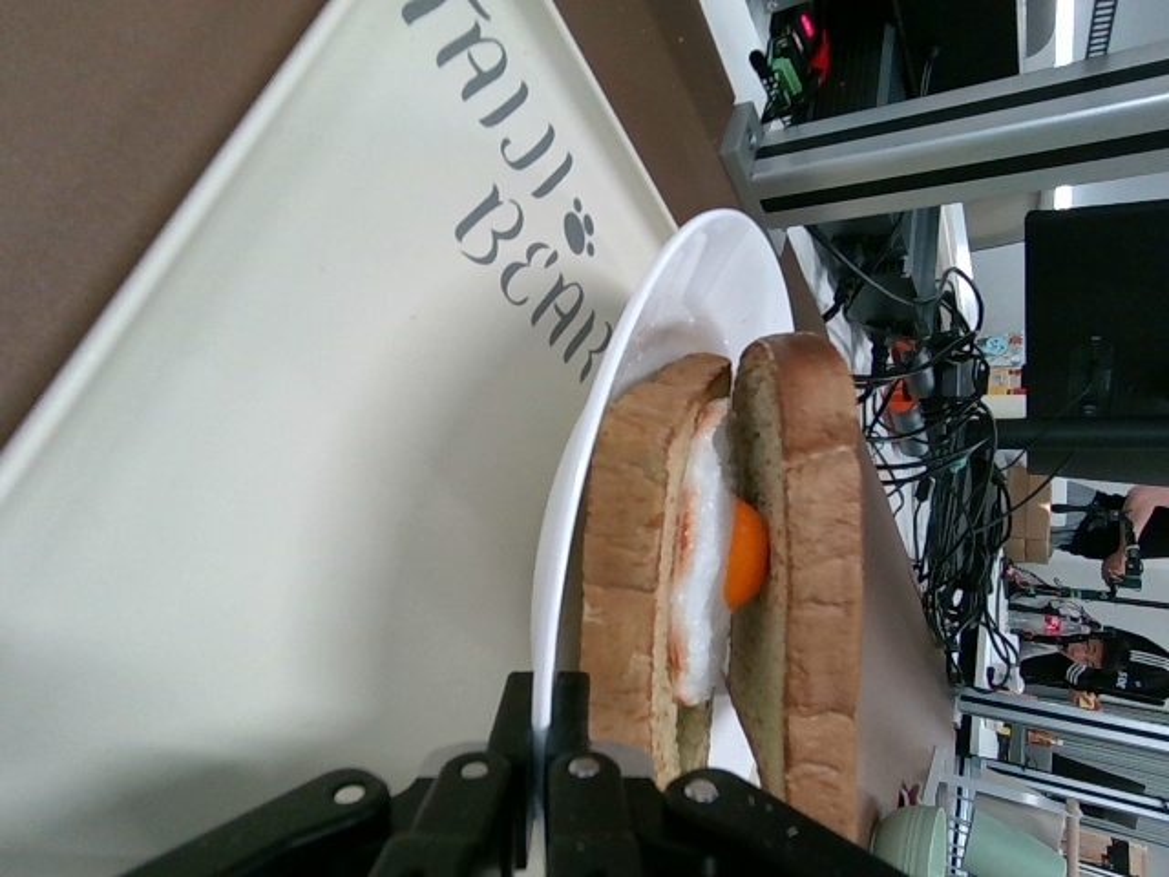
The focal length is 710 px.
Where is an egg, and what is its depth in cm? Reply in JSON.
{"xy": [740, 554], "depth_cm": 19.2}
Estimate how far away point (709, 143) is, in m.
0.352
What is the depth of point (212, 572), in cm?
14.5
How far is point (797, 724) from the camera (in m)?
0.176
